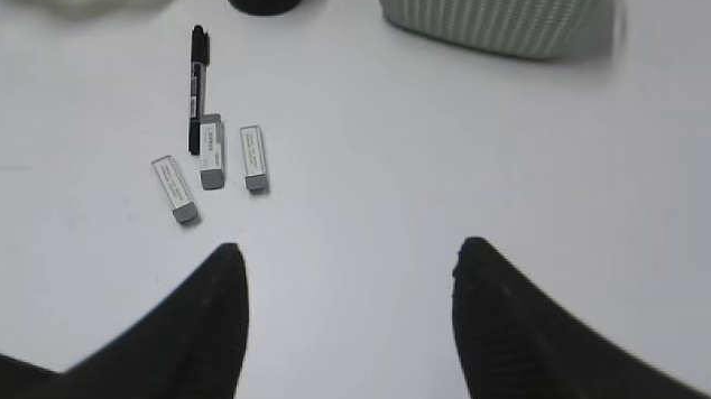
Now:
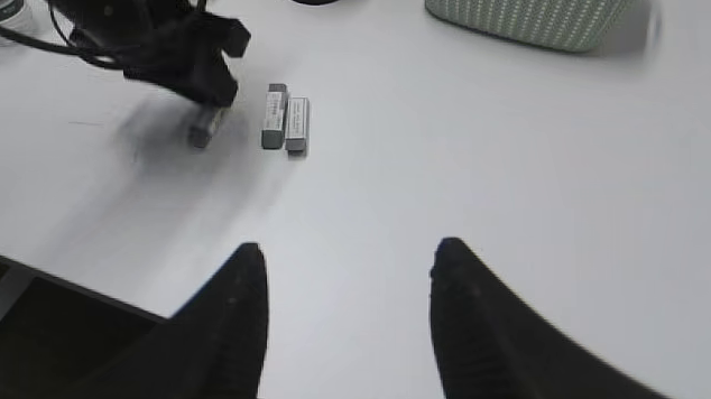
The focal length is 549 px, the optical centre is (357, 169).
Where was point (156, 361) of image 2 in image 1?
on the gripper
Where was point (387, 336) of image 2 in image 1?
[360, 394]
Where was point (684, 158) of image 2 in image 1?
[653, 174]
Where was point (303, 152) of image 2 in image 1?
[265, 189]
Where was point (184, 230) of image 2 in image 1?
[137, 288]
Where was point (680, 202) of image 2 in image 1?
[650, 223]
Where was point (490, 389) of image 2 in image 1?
on the gripper
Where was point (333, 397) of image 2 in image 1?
out of view
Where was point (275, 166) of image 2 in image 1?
[232, 207]
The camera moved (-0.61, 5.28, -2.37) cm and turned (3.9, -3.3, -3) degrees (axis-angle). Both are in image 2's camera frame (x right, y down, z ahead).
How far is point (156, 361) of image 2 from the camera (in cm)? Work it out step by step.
Same point in image 1: it moves with the camera, so can't triangulate
Depth by eye: about 7.5 cm
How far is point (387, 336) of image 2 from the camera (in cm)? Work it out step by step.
Same point in image 1: (360, 394)
Lens distortion: small
Without the rotation = (360, 394) rotated by (-3.9, 3.3, 3) degrees = (379, 440)
Shift in y = 440 - 336 = 104 px
Pixels from centre = 440 - 169 = 271 px
Depth = (focal length * move down - pixels from centre * move ahead) / shift = (549 * 5.28 - 271 * (-2.37)) / 104 = (2898.72 - (-642.27)) / 104 = 3540.99 / 104 = 34.0 cm
